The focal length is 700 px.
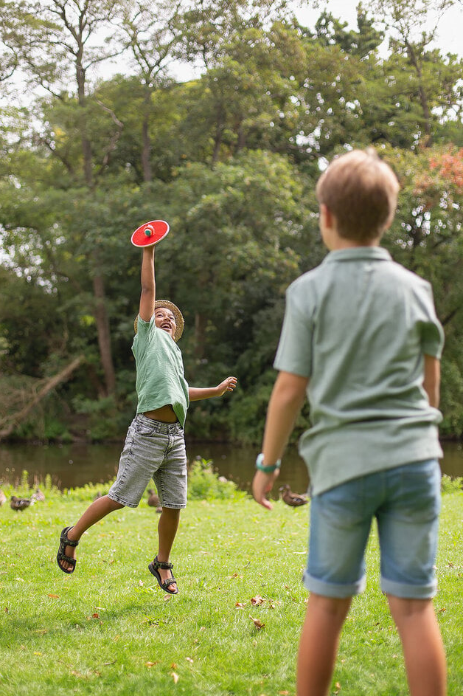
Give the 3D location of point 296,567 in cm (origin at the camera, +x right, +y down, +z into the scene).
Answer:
(50, 169, 539)

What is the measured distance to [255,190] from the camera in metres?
21.0

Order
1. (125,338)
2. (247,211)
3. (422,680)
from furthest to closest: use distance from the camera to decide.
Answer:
(125,338), (247,211), (422,680)

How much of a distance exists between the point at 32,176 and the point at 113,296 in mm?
5169

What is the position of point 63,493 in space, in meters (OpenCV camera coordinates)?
(-3.56, 3.07, 14.70)

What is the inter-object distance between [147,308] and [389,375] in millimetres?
2382

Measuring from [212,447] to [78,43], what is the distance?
14294 millimetres

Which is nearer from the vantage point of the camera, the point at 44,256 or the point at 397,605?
the point at 397,605

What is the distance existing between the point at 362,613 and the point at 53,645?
1758 mm

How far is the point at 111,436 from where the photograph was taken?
23627 millimetres

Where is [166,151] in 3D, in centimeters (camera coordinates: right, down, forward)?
(-237, -719, 2568)

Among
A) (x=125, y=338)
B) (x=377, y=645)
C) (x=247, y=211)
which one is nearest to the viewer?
(x=377, y=645)

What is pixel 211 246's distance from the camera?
2190cm

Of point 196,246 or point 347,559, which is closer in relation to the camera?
point 347,559

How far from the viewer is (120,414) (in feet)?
78.5

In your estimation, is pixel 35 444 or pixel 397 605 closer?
pixel 397 605

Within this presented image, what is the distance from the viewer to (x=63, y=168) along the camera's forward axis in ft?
90.4

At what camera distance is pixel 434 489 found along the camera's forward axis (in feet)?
7.31

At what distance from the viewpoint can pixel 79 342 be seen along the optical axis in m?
26.2

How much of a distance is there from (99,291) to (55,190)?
403cm

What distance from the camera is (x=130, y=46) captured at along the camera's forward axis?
2366 centimetres

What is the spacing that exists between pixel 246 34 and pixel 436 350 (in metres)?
21.7

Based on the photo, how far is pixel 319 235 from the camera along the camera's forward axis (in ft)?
76.8
